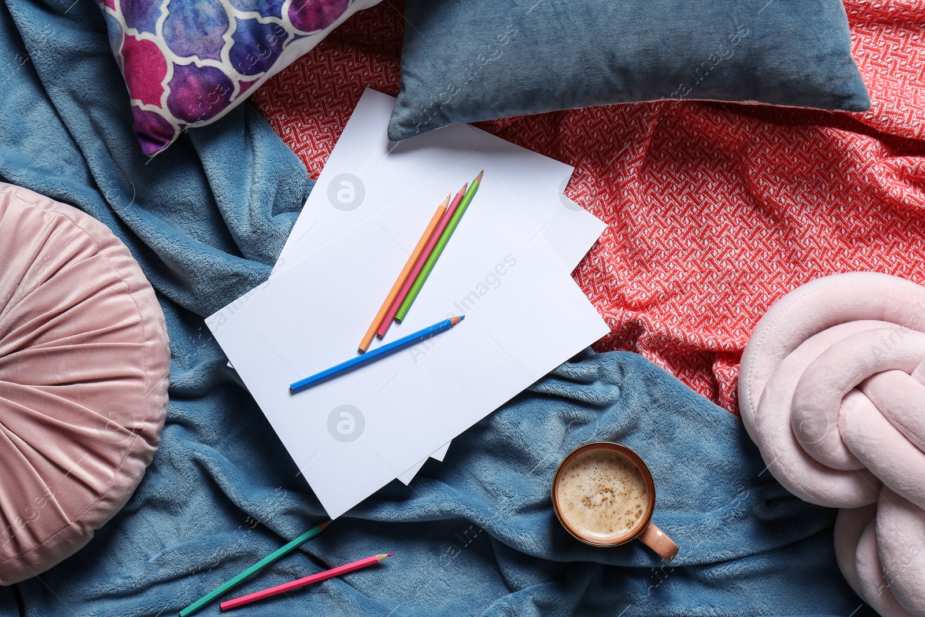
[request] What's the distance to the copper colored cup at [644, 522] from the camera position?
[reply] 0.720 metres.
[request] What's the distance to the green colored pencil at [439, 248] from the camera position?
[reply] 0.783 metres.
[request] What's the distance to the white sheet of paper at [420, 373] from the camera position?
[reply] 0.780 metres.
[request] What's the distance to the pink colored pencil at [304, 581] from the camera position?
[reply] 0.790 metres.
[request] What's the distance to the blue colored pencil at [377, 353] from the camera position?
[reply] 0.773 metres.
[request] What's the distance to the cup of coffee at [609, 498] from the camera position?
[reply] 0.744 metres.
